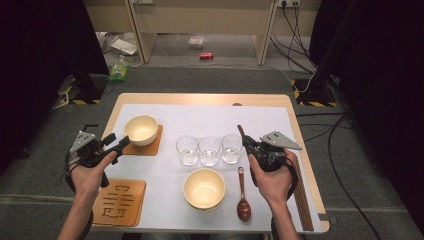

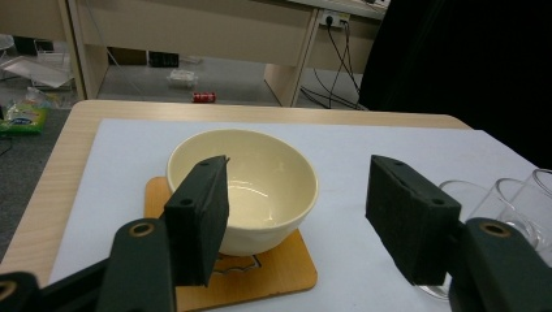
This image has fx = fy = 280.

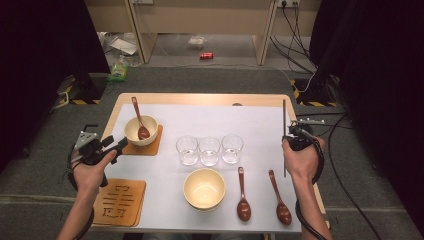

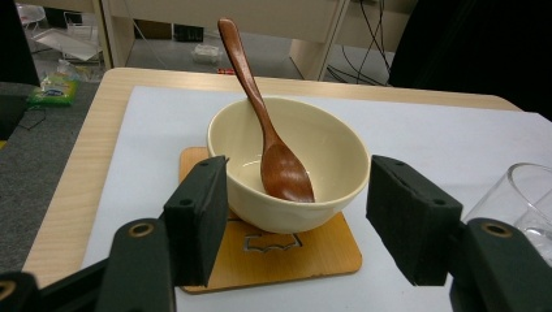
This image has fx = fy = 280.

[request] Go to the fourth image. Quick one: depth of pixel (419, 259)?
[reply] 73 mm.
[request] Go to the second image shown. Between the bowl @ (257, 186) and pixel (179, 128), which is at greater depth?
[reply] Pixel (179, 128).
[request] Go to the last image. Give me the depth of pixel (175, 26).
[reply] 2072 mm.
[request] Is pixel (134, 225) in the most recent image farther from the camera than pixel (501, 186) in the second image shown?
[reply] No.
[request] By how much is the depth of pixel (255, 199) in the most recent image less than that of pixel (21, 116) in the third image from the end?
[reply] 1115 mm.
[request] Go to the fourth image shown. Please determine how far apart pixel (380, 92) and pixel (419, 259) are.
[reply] 497 mm.
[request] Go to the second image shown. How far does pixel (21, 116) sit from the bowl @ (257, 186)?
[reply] 1531 mm.
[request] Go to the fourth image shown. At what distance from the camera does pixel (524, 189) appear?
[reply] 230 mm.
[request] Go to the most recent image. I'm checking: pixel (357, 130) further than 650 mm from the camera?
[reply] No.
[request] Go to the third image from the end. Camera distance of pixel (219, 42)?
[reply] 1542 mm.
